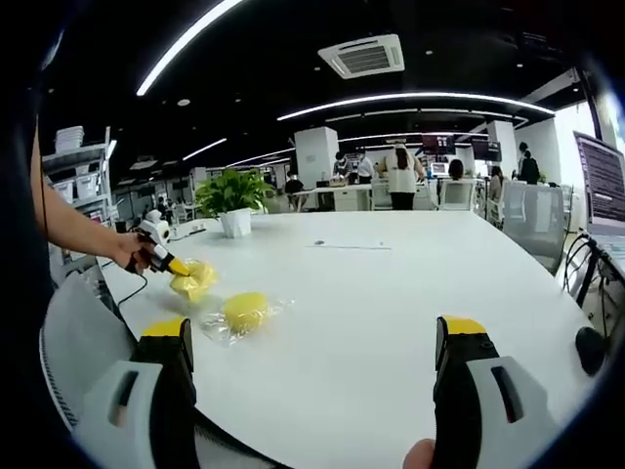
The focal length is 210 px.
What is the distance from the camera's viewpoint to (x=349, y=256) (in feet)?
1.842

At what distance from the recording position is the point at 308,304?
1.183 ft

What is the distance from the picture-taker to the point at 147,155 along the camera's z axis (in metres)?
3.959

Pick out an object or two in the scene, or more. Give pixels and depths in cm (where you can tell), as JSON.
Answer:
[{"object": "laptop", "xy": [601, 181]}, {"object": "clear bag", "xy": [243, 310]}, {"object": "table", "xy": [391, 293], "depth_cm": 35.5}, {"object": "potted plant", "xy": [233, 199], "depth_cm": 85.8}]

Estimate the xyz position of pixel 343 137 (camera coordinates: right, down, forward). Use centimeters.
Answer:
(88.7, -281.7, 572.8)

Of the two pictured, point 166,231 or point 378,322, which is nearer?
point 378,322

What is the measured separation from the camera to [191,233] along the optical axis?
114.1cm

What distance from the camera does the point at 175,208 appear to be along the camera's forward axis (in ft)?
16.438

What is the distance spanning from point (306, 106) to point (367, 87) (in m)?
1.367

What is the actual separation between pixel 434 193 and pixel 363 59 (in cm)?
242.3

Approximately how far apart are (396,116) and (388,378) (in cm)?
580.6

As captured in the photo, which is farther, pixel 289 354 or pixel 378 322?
pixel 378 322

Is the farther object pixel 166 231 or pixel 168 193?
pixel 168 193

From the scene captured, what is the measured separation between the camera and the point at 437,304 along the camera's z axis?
290 millimetres

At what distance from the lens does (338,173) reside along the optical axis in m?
4.058

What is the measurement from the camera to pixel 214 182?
0.831 metres

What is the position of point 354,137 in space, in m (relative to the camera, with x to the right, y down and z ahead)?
(1.201, -2.794, 5.642)

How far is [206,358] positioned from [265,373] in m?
0.098
